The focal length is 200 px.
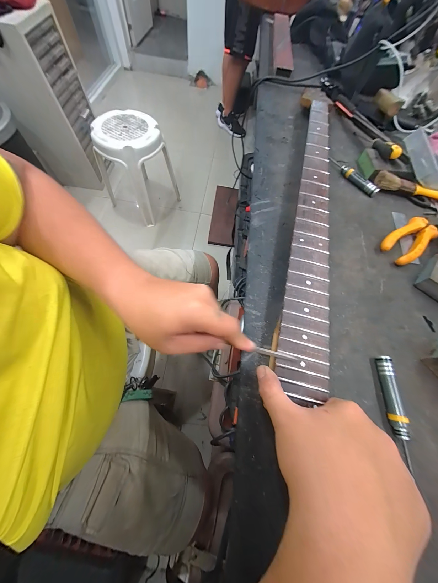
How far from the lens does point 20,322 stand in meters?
0.181

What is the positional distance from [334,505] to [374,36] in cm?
86.8

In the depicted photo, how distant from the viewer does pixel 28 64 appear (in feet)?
2.774

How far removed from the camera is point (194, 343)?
0.216 meters

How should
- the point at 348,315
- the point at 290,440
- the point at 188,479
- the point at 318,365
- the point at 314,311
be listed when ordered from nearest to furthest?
the point at 290,440, the point at 318,365, the point at 314,311, the point at 348,315, the point at 188,479

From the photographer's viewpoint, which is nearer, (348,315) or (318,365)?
(318,365)

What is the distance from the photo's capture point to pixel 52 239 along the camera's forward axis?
0.233 metres

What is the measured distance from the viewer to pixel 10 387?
0.171 m

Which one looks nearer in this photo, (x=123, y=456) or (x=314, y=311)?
(x=314, y=311)

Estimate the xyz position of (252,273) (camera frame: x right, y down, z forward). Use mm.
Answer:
(52, -28, 312)

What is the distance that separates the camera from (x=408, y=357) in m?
0.274

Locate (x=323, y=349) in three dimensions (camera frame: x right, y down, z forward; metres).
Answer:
(0.127, 0.071, 0.241)

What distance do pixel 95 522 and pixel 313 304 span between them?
0.476 meters

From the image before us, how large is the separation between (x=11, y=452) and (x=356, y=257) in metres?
0.481

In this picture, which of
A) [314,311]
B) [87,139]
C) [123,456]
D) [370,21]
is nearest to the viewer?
[314,311]

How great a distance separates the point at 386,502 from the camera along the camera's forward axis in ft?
0.440

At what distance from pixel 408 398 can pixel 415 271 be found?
21.2 centimetres

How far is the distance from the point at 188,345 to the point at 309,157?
0.414 m

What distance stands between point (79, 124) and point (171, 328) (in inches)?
61.42

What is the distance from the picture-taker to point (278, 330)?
25.0 cm

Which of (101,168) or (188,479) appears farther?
(101,168)

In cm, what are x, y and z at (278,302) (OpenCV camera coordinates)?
(8.9, 1.6, 29.6)

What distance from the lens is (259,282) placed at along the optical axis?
0.305m
